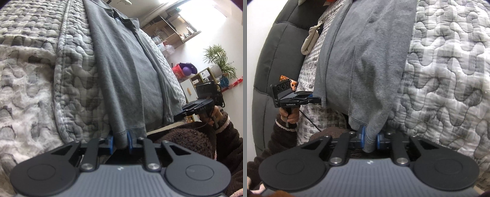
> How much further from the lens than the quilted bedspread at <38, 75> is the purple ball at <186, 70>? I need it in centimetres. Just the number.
154
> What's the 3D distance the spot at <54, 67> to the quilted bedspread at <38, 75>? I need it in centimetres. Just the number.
3
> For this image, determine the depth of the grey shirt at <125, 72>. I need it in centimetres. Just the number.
19
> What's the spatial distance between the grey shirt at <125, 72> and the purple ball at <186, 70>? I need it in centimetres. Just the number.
194
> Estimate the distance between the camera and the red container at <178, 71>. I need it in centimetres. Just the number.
173
